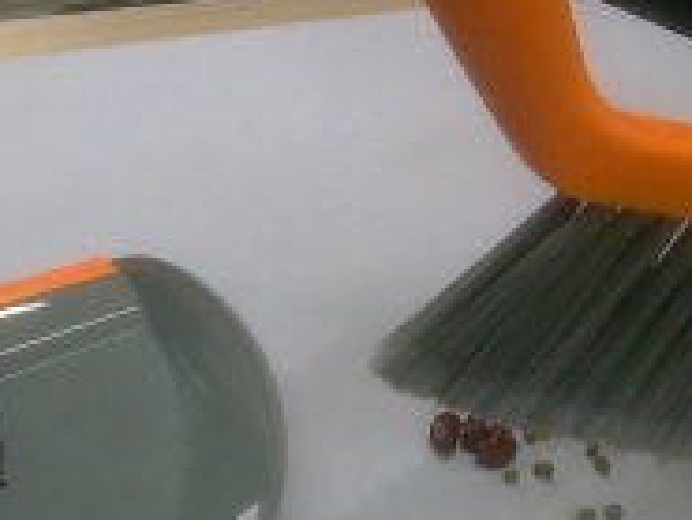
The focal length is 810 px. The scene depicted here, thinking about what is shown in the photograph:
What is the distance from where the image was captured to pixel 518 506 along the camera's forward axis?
0.753 feet

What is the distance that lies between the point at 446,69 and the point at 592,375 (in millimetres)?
341

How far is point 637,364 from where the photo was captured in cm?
18.9

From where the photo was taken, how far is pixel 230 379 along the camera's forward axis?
0.798ft

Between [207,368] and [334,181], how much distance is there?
5.50 inches

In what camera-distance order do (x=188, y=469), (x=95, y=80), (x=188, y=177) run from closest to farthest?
(x=188, y=469) → (x=188, y=177) → (x=95, y=80)

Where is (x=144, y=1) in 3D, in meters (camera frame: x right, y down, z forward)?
(-0.411, -0.522, 1.634)

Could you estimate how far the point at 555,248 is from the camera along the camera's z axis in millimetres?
184

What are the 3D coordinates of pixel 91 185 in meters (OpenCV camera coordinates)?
(-0.102, -0.030, 0.320)

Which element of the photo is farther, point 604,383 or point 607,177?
point 604,383

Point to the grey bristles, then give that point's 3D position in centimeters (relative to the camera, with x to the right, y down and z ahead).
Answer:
(585, 323), at (5.3, 1.4, 18.6)

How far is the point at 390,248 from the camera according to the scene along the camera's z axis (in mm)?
325

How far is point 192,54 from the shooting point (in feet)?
1.456

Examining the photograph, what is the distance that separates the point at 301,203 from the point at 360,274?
0.051 meters

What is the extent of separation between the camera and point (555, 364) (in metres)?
0.188

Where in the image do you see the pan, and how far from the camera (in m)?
(192, 428), 0.227 m

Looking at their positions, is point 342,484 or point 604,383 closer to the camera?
point 604,383

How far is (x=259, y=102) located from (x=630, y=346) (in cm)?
26.6

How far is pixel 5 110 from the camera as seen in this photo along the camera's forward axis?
1.169 ft
